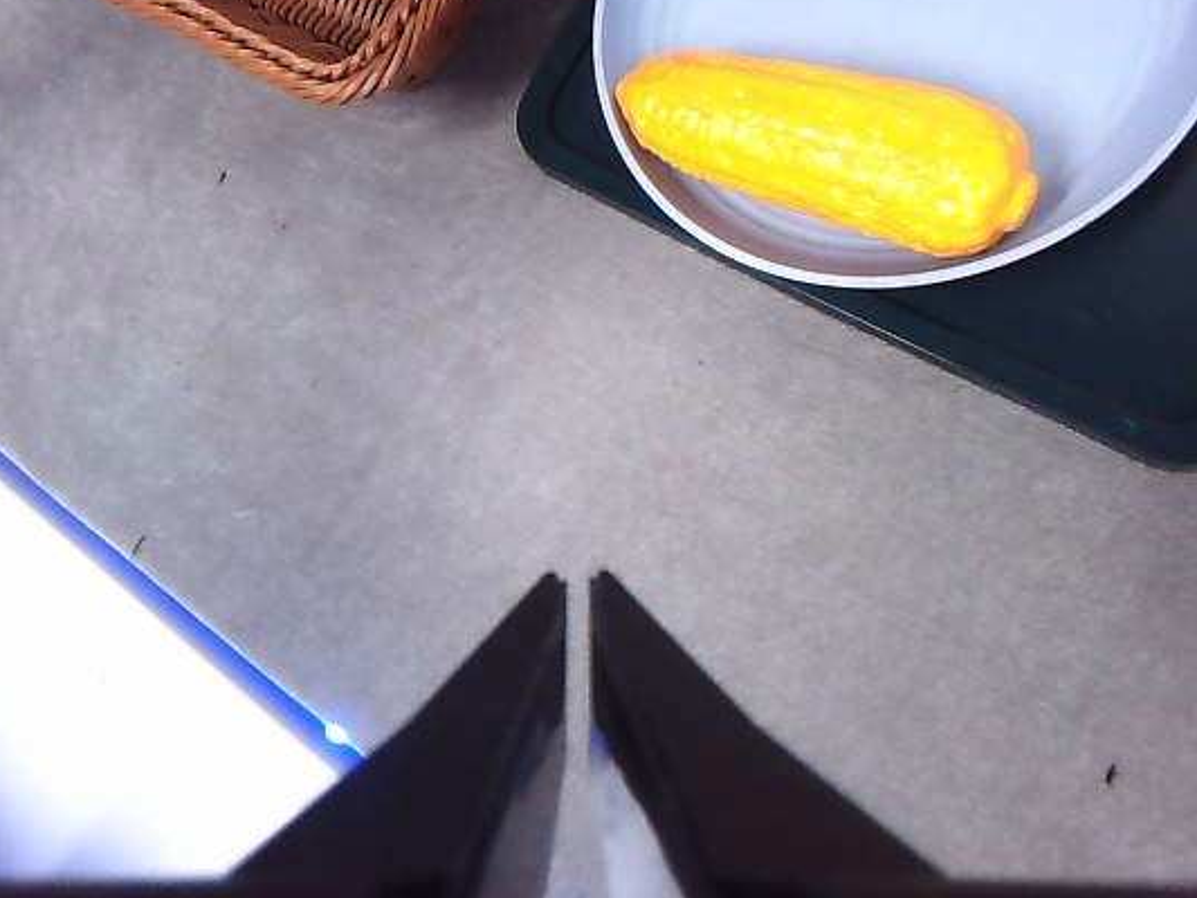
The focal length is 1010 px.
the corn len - 13.2 cm
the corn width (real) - 4.4 cm
